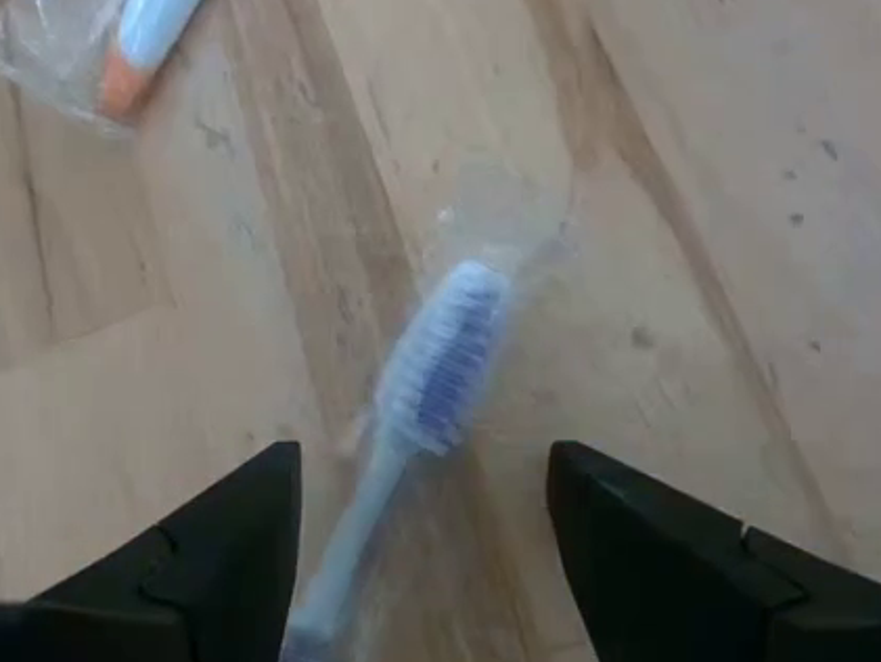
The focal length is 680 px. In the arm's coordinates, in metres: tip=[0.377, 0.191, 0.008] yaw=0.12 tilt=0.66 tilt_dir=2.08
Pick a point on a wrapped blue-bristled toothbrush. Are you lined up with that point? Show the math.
Wrapped blue-bristled toothbrush: pixel (423, 384)
Going straight down, the gripper lands at: (432, 468)
Gap right in the picture ~ 0.001 m
Gap up in the picture ~ 0.014 m
Picture right, in the arm's axes = (cos(yaw), sin(yaw)) = (cos(0.12), sin(0.12)) = (0.993, 0.120)
Picture up, in the arm's axes = (-sin(yaw), cos(yaw)) = (-0.120, 0.993)
Move = gap right * picture right + gap up * picture up = 0.001 * (0.993, 0.120) + 0.014 * (-0.120, 0.993) = (-0.001, 0.014) m
New position = tip + move = (0.377, 0.191) + (-0.001, 0.014) = (0.376, 0.205) m
Distance to move = sqrt((-0.001)**2 + 0.014**2) = 0.014 m
Lined up (within 0.02 m)? 0.014 < 0.02, so yes
